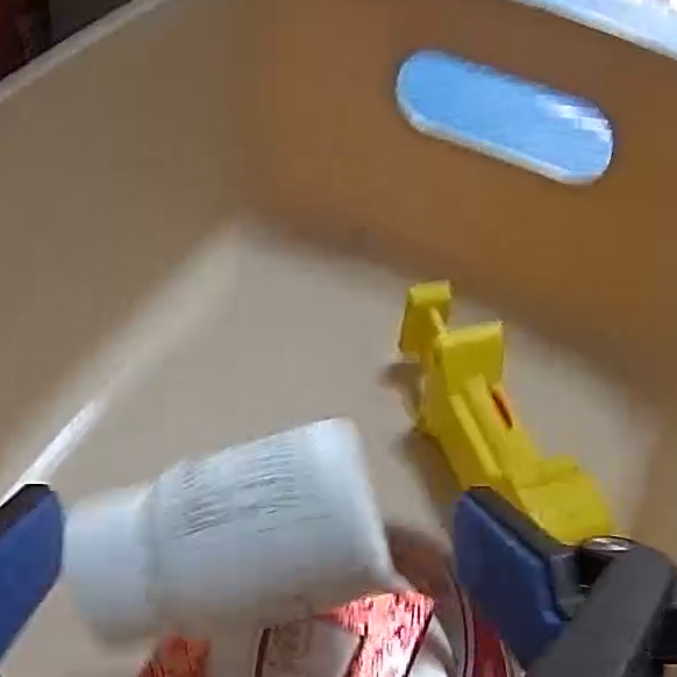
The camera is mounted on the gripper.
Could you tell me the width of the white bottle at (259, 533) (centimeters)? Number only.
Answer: 3.5
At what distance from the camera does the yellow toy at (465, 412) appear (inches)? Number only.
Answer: 10.1
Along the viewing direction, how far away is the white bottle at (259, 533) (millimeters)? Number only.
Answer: 158
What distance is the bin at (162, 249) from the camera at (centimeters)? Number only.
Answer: 31.3
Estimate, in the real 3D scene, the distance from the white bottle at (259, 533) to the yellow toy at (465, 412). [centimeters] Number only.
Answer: 11.7
